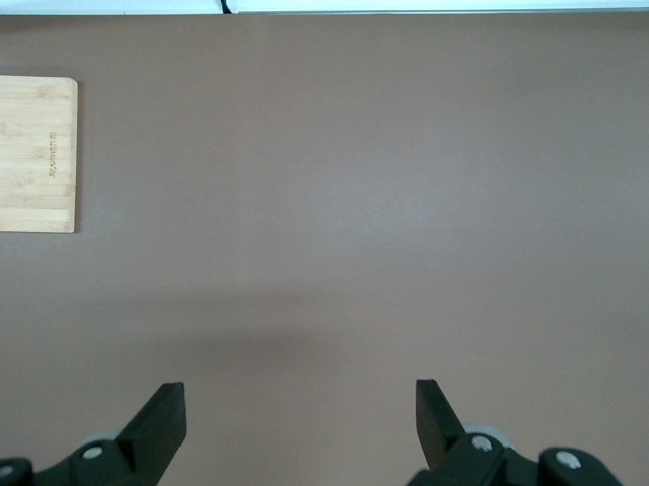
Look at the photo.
- camera range to pixel column 434, row 406: 126 mm.
- pixel column 149, row 386 depth estimate: 622 mm.
- straight-line distance pixel column 434, row 406 to pixel column 440, row 337: 521 mm.
